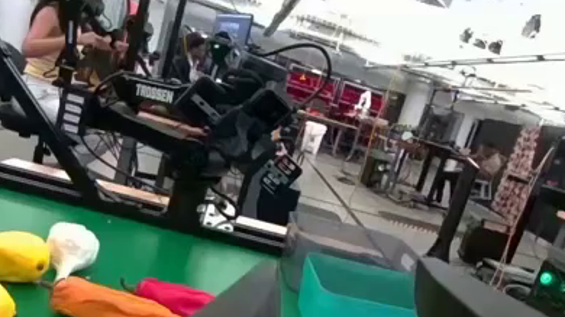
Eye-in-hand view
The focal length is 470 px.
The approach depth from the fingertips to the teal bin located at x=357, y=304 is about 14 inches.
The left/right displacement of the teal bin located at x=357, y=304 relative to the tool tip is 2 inches right.
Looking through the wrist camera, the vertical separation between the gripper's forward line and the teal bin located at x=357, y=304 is 9 inches down.
